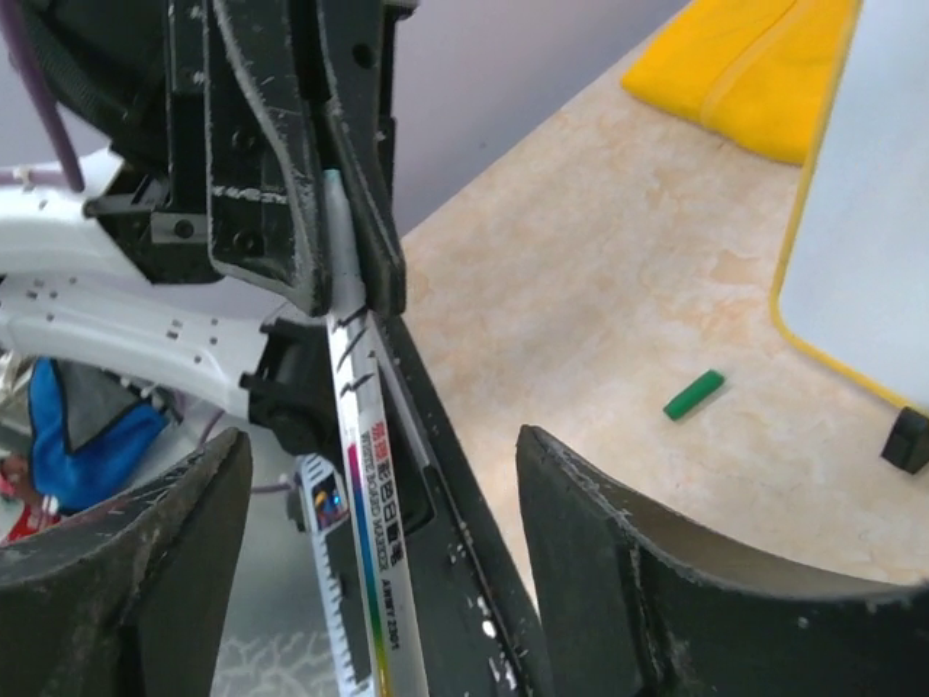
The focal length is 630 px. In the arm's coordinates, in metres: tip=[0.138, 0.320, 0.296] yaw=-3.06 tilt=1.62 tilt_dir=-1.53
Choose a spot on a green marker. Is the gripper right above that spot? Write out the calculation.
Green marker: pixel (707, 384)
Where the gripper would land: (385, 439)
Error right in the image: about 0.066 m
Error up in the image: about 0.179 m
Image right, in the arm's axes = (cos(yaw), sin(yaw)) = (cos(-3.06), sin(-3.06)) = (-0.997, -0.082)
Image up, in the arm's axes = (-sin(yaw), cos(yaw)) = (0.082, -0.997)
Move = error right * image right + error up * image up = 0.066 * (-0.997, -0.082) + 0.179 * (0.082, -0.997) = (-0.051, -0.184) m
Target = tip + move = (0.138, 0.320) + (-0.051, -0.184) = (0.087, 0.136) m
Length of the move = sqrt((-0.051)^2 + (-0.184)^2) = 0.191 m
Lined up (within 0.02 m)? 0.191 >= 0.02, so no
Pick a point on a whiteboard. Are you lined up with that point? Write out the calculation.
Whiteboard: pixel (896, 289)
Where the gripper would land: (385, 439)
Error right in the image: about 0.164 m
Error up in the image: about 0.147 m
Image right, in the arm's axes = (cos(yaw), sin(yaw)) = (cos(-3.06), sin(-3.06)) = (-0.997, -0.082)
Image up, in the arm's axes = (-sin(yaw), cos(yaw)) = (0.082, -0.997)
Move = error right * image right + error up * image up = 0.164 * (-0.997, -0.082) + 0.147 * (0.082, -0.997) = (-0.151, -0.160) m
Target = tip + move = (0.138, 0.320) + (-0.151, -0.160) = (-0.013, 0.160) m
Length of the move = sqrt((-0.151)^2 + (-0.160)^2) = 0.220 m
Lined up (within 0.02 m)? 0.220 >= 0.02, so no
